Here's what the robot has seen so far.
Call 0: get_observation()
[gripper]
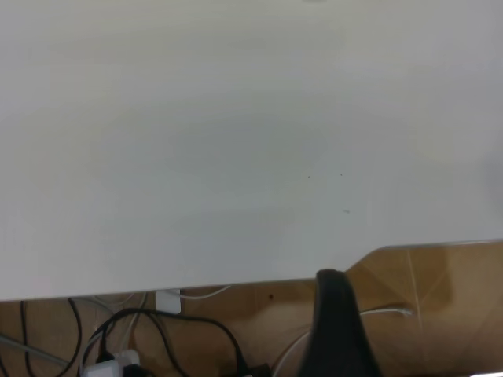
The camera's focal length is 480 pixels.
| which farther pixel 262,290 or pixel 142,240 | pixel 262,290 |
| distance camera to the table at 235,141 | 46.9 cm |
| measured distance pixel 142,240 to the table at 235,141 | 12.9 cm |
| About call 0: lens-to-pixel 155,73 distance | 48.7 cm |
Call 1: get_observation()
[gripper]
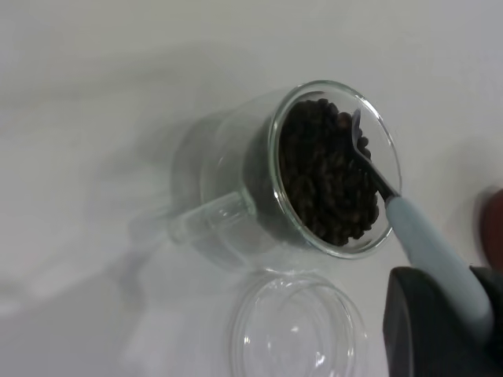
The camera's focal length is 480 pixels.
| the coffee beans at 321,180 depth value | 23.1 cm |
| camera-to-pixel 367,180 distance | 24.1 cm |
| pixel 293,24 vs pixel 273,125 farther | pixel 293,24 |
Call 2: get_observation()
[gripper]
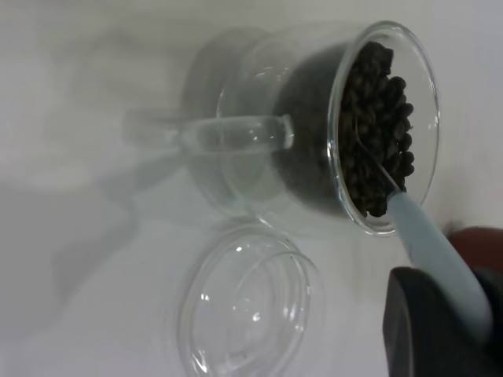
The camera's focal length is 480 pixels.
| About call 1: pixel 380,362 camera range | 32.6 cm |
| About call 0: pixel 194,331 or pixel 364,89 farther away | pixel 194,331 |
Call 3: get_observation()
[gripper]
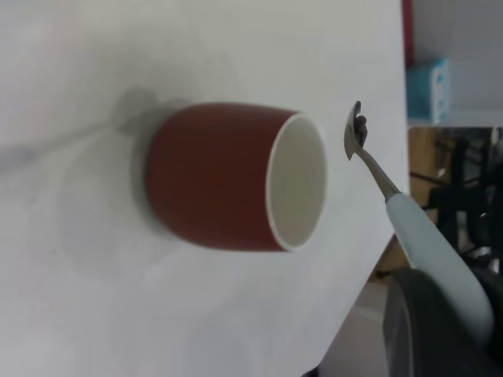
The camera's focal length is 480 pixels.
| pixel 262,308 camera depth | 43.3 cm |
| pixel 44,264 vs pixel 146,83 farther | pixel 146,83 |
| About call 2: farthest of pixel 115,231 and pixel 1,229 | pixel 115,231 |
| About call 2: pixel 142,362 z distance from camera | 21.9 cm |
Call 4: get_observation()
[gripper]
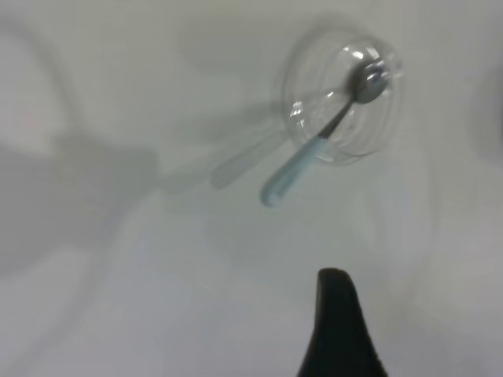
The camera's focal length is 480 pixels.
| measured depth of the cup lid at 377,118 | 35.5 cm |
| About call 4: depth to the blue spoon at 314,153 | 33.2 cm |
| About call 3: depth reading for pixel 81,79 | 25.2 cm |
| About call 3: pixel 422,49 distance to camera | 145.6 cm |
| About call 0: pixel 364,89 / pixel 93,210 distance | 28.8 cm |
